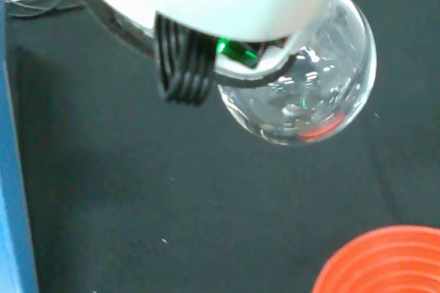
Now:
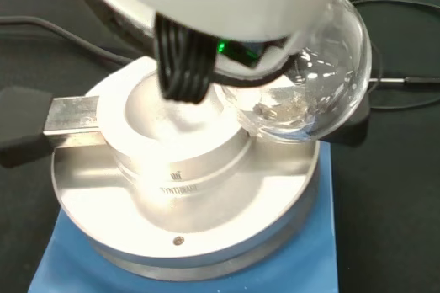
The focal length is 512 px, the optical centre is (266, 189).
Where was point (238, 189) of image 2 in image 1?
out of view
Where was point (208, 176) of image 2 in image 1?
out of view
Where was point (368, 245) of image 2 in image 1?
[63, 99]
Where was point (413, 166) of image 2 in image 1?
[102, 35]
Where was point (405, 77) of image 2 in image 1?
out of view
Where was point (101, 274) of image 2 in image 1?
out of view
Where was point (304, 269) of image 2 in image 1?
out of view
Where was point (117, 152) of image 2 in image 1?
out of view
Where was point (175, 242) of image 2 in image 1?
out of view
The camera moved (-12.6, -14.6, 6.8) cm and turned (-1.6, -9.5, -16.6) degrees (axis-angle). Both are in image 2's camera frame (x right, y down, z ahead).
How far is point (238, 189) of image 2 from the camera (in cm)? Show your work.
Match in image 1: out of view, so can't triangulate
Depth by eye: about 25.5 cm
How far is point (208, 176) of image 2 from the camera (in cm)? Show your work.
Match in image 1: out of view, so can't triangulate
Depth by eye: about 25.0 cm
